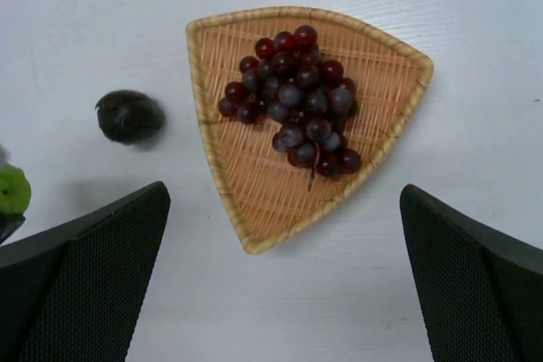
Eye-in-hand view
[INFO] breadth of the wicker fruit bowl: 20.0cm
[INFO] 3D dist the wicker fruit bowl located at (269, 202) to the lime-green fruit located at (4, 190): 21.4cm
